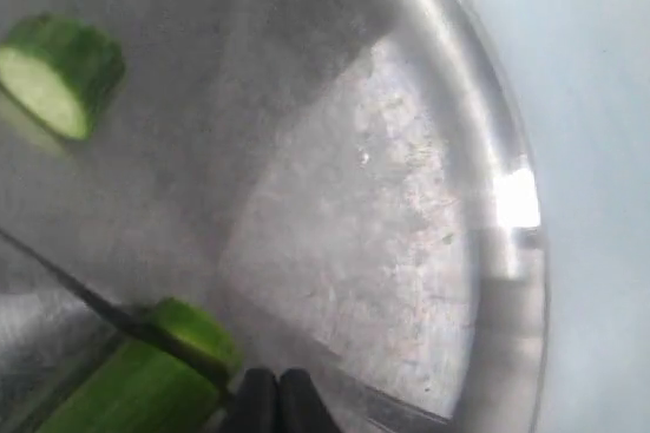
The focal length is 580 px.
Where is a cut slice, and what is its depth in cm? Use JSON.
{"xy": [58, 72], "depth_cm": 12.2}
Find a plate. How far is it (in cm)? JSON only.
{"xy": [484, 353], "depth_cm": 21.2}
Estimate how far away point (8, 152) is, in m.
0.130
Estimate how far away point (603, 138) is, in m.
0.276
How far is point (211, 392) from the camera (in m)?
0.125
